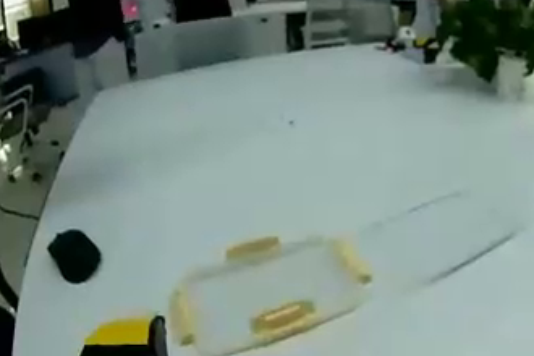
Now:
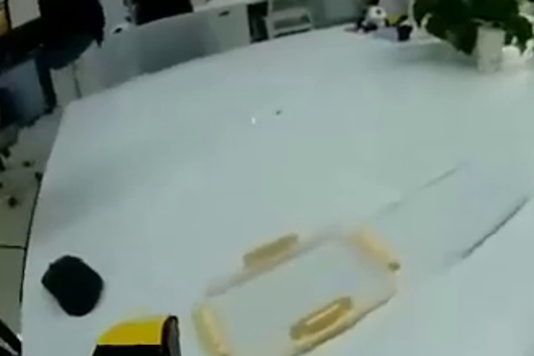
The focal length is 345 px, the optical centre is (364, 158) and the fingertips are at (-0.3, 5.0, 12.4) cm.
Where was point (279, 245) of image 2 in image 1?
[259, 245]
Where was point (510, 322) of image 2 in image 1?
[482, 345]
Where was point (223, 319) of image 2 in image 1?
[195, 304]
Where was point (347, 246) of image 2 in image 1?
[325, 255]
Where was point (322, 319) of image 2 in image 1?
[282, 317]
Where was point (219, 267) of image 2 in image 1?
[204, 256]
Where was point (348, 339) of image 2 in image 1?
[309, 339]
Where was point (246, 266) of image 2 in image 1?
[227, 259]
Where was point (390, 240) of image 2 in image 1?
[366, 255]
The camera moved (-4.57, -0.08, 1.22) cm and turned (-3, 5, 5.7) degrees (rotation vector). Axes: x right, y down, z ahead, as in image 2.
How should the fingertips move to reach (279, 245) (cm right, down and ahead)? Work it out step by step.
Match in image 1: (259, 245)
Lens distortion: small
Corrected for the turn = (259, 245) rotated by (3, -5, -5.7) degrees = (235, 240)
Shift in x = 235 - 279 = -44 px
Pixels from centre = 235 - 364 = -129 px
Depth = (focal length * move right - pixels from centre * move ahead) / shift = (345 * (-4.57) - (-129) * 1.22) / (-44) = (-1576.65 - (-157.38)) / (-44) = -1419.27 / (-44) = 32.3 cm
Right of the camera ≈ -8.4 cm
Down from the camera ≈ 8.5 cm
Offset = (right, down, depth) - fingertips = (-8.4, 8.5, 32.3) - (-0.3, 5.0, 12.4) = (-8.1, 3.5, 19.9) cm
Between the fingers? no
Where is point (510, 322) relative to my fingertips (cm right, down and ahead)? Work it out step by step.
Match in image 1: (482, 345)
Lens distortion: too large to triangulate
Depth ≈ 27.2 cm
Right of the camera ≈ 13.5 cm
Down from the camera ≈ 15.2 cm
Offset = (right, down, depth) - fingertips = (13.5, 15.2, 27.2) - (-0.3, 5.0, 12.4) = (13.8, 10.2, 14.8) cm
Between the fingers? no
